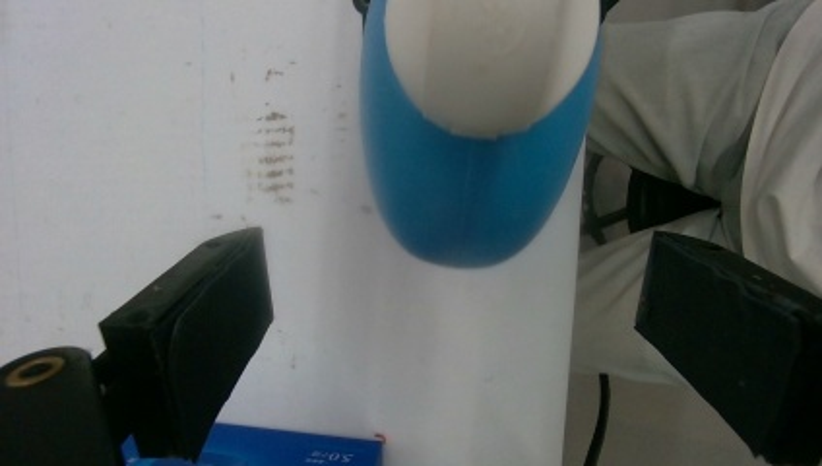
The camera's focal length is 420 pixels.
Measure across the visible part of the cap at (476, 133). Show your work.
Physical size ~ 4.8 cm
Edges: (363, 133), (584, 133)
Size in the image = 584 - 363 = 221 px
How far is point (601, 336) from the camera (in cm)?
44.5
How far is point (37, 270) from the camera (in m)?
0.37
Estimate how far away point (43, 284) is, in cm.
36.9
